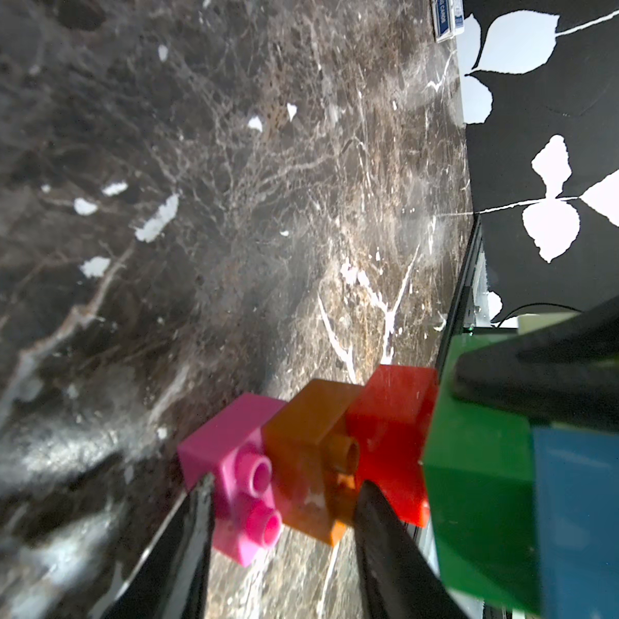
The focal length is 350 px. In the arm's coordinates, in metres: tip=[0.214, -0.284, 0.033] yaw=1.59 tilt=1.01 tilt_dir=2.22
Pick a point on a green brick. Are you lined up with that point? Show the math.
Green brick: pixel (478, 467)
Spot straight below the gripper: (276, 496)
Gap right in the picture ≈ -0.001 m
Gap up in the picture ≈ 0.019 m
Picture right, in the arm's axes = (cos(yaw), sin(yaw)) = (cos(1.59), sin(1.59)) = (-0.019, 1.000)
Picture up, in the arm's axes = (-sin(yaw), cos(yaw)) = (-1.000, -0.019)
Move = gap right · picture right + gap up · picture up = -0.001 · (-0.019, 1.000) + 0.019 · (-1.000, -0.019) = (-0.019, -0.001) m
New position = tip + move = (0.214, -0.284) + (-0.019, -0.001) = (0.195, -0.285) m
Length of the move = √((-0.019)² + (-0.001)²) = 0.019 m
Lined up (within 0.02 m)? 0.019 < 0.02, so yes
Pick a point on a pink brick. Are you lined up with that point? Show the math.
Pink brick: pixel (224, 448)
Spot straight below the gripper: (276, 496)
Gap right in the picture ≈ -0.011 m
Gap up in the picture ≈ 0.013 m
Picture right, in the arm's axes = (cos(yaw), sin(yaw)) = (cos(1.59), sin(1.59)) = (-0.019, 1.000)
Picture up, in the arm's axes = (-sin(yaw), cos(yaw)) = (-1.000, -0.019)
Move = gap right · picture right + gap up · picture up = -0.011 · (-0.019, 1.000) + 0.013 · (-1.000, -0.019) = (-0.013, -0.011) m
New position = tip + move = (0.214, -0.284) + (-0.013, -0.011) = (0.201, -0.295) m
Length of the move = √((-0.013)² + (-0.011)²) = 0.017 m
Lined up (within 0.02 m)? 0.017 < 0.02, so yes
